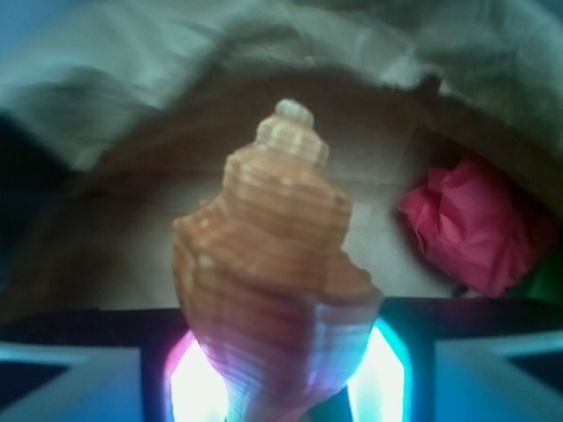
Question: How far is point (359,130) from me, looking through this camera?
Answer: 144 mm from the camera.

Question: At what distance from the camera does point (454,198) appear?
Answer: Looks like 117 mm.

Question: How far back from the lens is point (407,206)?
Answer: The depth is 137 mm.

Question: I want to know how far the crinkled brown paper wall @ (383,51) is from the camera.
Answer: That's 80 mm.

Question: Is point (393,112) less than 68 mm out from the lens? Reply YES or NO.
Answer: NO

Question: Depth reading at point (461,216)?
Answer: It's 118 mm away.

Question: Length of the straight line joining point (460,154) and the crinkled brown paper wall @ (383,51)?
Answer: About 64 mm.

